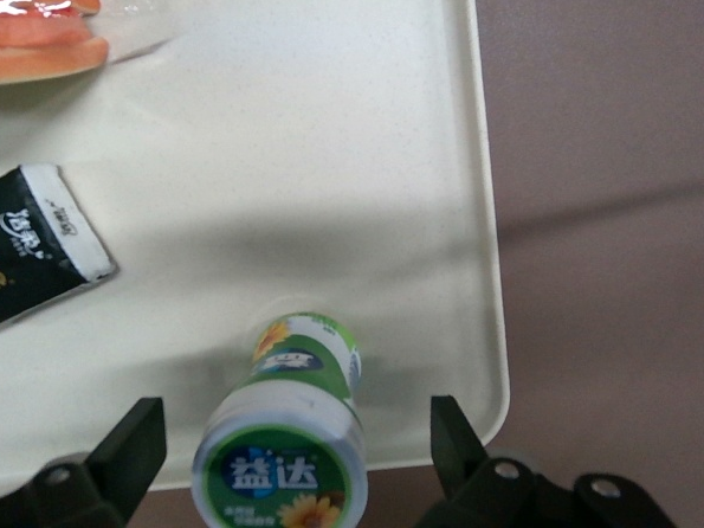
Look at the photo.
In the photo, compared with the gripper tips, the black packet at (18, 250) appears higher.
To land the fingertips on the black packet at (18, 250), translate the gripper 119 millimeters left, 46 millimeters up and 37 millimeters forward.
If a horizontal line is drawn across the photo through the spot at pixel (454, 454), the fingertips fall above it.
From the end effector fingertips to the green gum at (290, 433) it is 31 millimeters.
